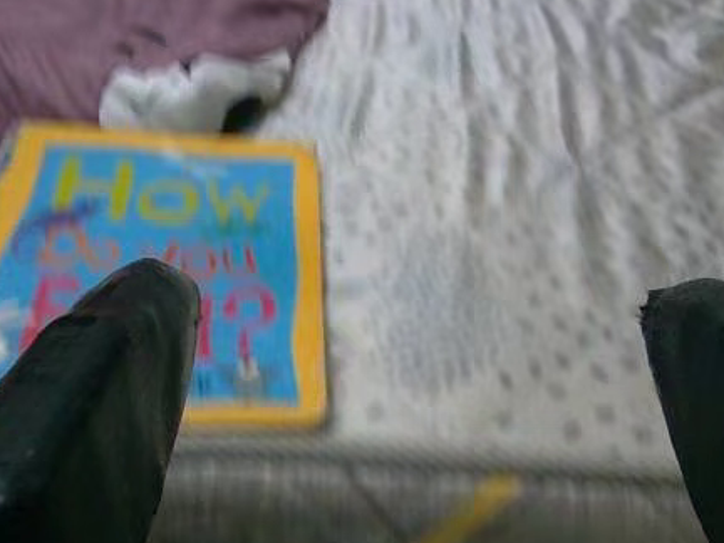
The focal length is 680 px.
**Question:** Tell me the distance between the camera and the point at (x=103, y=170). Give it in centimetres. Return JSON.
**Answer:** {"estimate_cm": 38}

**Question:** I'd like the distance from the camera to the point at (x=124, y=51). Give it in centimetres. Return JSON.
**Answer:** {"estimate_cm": 48}

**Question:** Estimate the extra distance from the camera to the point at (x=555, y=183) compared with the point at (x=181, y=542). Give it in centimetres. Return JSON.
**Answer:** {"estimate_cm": 13}

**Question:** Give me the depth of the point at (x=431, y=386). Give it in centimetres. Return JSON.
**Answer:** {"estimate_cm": 30}

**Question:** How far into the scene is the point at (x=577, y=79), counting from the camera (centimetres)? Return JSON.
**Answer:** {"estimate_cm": 51}

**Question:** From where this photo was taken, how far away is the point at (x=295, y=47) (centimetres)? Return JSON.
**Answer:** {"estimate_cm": 52}

